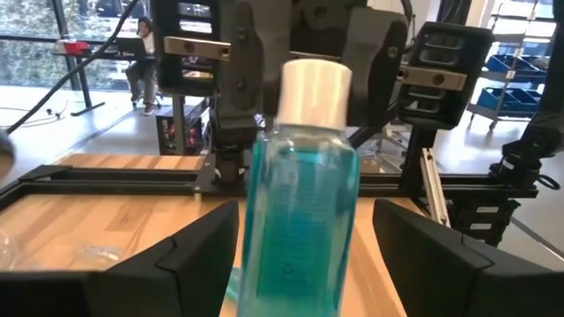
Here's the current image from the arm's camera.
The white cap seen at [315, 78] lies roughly 2.0 inches from the fingertips.
